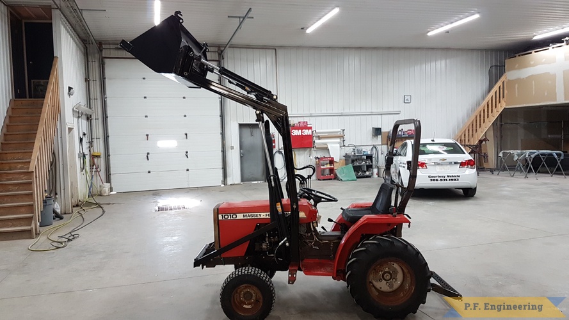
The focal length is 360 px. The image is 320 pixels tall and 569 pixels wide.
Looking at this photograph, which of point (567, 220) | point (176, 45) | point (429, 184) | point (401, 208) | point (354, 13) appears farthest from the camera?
point (354, 13)

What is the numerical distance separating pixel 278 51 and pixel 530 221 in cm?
999

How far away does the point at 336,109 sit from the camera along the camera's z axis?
14.3 metres

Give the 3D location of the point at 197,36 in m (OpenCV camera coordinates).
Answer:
(-2.99, -4.24, 12.36)

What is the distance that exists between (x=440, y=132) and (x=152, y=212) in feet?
40.1

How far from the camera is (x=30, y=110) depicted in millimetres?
8594

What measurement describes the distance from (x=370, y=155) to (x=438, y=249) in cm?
922

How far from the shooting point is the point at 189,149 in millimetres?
12914

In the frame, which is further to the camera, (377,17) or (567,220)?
(377,17)

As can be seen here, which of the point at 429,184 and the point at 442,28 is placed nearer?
the point at 429,184

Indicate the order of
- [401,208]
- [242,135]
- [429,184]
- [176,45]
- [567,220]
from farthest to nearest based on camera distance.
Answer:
[242,135], [429,184], [567,220], [401,208], [176,45]

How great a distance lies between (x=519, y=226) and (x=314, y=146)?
339 inches

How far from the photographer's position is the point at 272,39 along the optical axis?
12.7 m

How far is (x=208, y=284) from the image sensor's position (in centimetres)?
401

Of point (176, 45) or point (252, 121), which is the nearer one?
point (176, 45)

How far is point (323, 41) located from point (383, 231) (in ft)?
36.7

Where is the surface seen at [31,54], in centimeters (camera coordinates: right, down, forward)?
(-753, -313, 1069)

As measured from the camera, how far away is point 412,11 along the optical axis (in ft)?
34.2

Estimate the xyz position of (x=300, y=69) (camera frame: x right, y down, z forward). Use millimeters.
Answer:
(617, -3495, 13875)

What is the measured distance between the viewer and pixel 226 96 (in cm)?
293

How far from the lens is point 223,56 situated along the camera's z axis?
13039 millimetres

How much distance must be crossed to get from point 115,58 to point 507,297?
1267cm

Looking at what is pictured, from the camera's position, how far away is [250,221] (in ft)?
11.0
